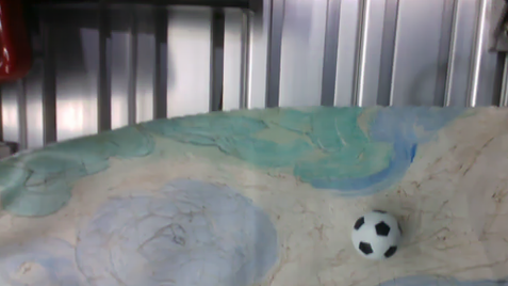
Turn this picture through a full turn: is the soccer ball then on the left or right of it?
Right.

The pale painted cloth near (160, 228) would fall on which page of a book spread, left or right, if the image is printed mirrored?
Right.

